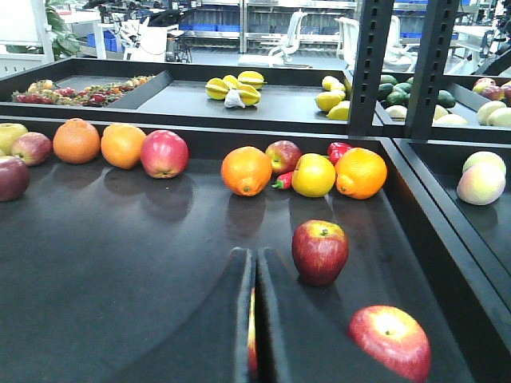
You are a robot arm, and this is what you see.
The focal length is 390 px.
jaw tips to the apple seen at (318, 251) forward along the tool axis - 32 cm
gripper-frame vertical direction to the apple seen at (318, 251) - down
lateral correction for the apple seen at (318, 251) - 8 cm right
